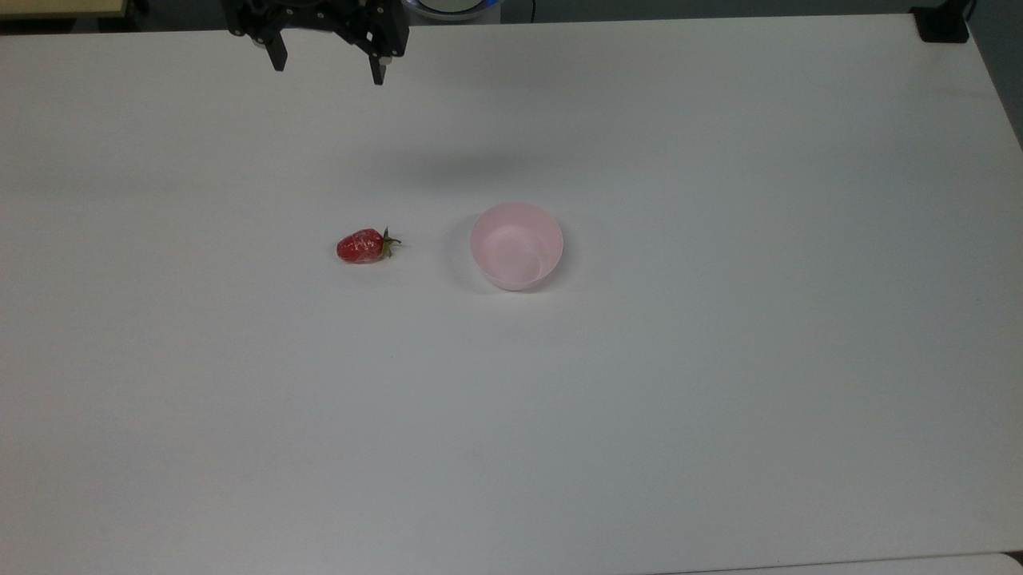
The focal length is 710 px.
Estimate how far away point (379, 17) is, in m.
0.57
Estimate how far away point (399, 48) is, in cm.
60.2
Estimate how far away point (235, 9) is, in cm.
58.5
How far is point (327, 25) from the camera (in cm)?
57.8
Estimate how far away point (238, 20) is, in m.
0.60
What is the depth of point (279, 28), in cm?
59.1
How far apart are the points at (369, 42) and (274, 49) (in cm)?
9.5
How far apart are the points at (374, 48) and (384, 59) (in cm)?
2.0
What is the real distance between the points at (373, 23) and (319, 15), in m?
0.05
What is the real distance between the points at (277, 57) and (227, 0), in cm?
7.3
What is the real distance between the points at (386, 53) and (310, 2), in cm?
9.4
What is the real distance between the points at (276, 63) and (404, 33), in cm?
12.5
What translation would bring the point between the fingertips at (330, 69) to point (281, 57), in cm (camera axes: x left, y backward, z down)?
4.2, 0.8, -0.9
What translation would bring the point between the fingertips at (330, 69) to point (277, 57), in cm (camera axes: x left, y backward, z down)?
4.3, 1.7, -0.6
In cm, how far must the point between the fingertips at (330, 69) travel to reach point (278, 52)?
4.7
